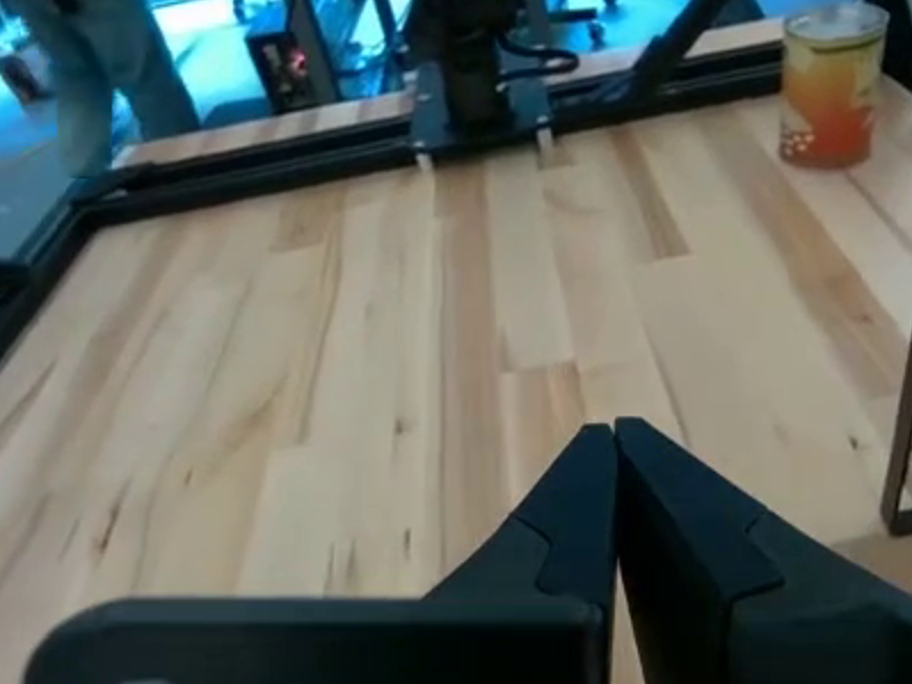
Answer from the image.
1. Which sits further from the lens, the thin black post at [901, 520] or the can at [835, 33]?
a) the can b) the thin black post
a
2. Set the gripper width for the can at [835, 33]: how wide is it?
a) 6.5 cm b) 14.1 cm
a
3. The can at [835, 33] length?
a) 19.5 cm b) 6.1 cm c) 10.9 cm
c
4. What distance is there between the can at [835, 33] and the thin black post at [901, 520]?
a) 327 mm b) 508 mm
a
